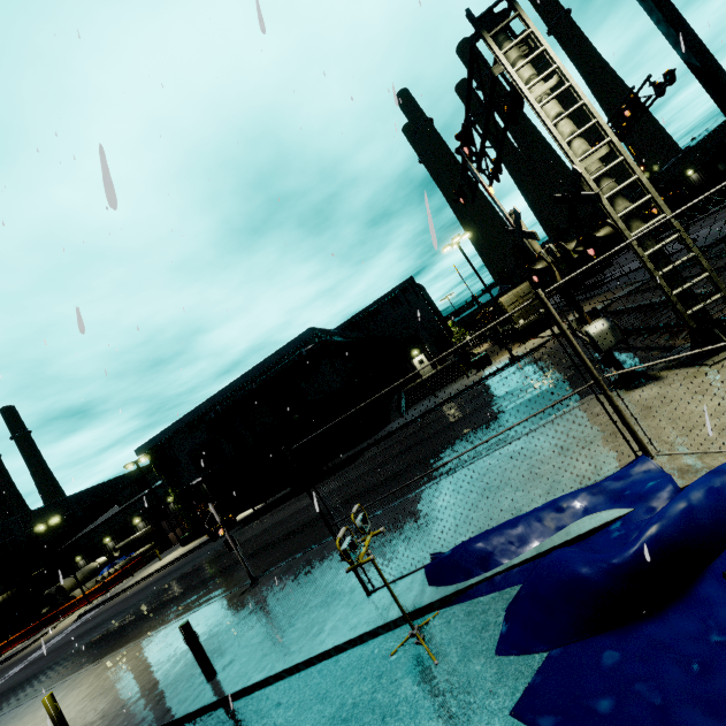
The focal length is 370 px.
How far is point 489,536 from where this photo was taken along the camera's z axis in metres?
5.70

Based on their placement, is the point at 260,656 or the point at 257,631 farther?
the point at 257,631

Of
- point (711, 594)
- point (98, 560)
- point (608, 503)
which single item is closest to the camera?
point (711, 594)

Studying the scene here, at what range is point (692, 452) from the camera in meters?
5.13

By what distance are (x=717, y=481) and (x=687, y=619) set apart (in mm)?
1518

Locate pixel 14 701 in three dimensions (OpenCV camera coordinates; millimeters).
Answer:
(-16255, 15820, 17137)

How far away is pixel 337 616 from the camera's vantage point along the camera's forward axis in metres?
6.68

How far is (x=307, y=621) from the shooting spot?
714 cm

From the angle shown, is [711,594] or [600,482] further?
[600,482]

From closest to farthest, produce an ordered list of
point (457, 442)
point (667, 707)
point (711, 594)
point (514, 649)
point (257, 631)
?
point (667, 707), point (711, 594), point (514, 649), point (257, 631), point (457, 442)

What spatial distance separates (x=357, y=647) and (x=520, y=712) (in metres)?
3.11

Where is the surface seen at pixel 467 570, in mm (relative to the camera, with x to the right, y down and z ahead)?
(1582, 3141, 5543)

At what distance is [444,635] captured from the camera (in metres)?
4.90

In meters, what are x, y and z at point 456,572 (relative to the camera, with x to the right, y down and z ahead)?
(1.43, 3.22, 5.63)

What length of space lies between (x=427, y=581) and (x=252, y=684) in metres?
3.50

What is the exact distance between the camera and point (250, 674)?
6543 millimetres

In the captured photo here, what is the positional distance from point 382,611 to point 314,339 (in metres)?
27.2

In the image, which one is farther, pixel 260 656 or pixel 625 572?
pixel 260 656

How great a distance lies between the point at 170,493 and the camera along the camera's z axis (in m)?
36.0

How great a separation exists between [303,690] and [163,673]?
581cm

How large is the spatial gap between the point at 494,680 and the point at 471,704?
33 centimetres

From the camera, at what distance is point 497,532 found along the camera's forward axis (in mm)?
5692

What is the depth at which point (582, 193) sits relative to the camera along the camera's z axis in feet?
25.3
